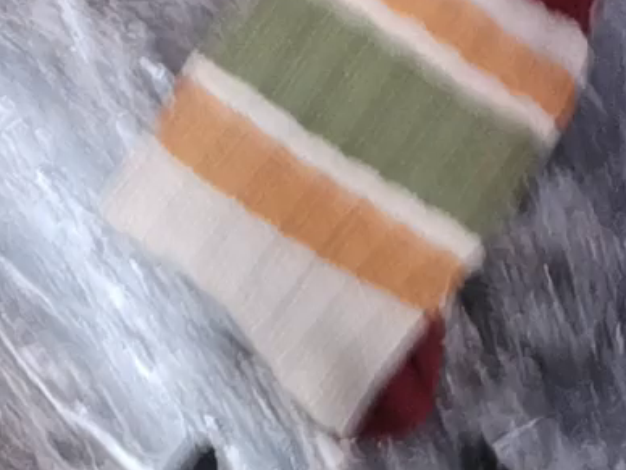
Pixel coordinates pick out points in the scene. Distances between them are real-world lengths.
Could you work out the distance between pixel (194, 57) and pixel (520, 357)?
Roughly 12.4cm
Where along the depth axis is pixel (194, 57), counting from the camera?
Roughly 13.9cm
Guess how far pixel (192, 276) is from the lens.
Roughly 14.0cm
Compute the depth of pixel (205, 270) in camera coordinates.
Roughly 13.8cm
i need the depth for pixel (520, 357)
Roughly 15.1cm
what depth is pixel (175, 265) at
Roughly 14.1cm
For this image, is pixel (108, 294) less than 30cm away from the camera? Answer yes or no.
Yes
